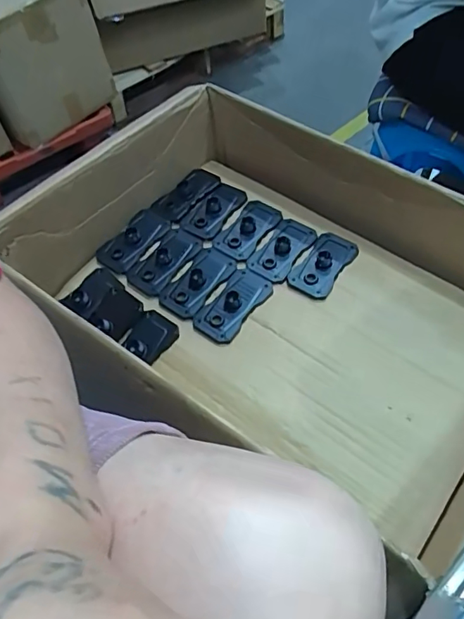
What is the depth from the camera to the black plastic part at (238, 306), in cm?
63.0
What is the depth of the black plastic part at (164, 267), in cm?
67.6
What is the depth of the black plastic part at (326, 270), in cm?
66.6
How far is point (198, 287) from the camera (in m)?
0.648
